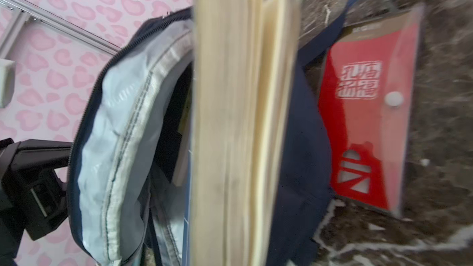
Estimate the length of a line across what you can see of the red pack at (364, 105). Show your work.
Actual size: about 16.3 cm
Edge pixels: (354, 200), (375, 20)
Size in the image = sqrt((375 - 354)^2 + (200 - 20)^2) = 181 px
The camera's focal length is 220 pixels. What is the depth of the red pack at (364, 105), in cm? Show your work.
Distance from the camera = focal length * actual size / size in the image = 220 * 16.3 / 181 = 19.8 cm
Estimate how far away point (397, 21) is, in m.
0.210
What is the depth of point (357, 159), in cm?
20.1
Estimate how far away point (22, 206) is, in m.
0.174
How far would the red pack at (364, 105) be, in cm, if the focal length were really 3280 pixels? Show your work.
Distance from the camera = focal length * actual size / size in the image = 3280 * 16.3 / 181 = 295.4 cm
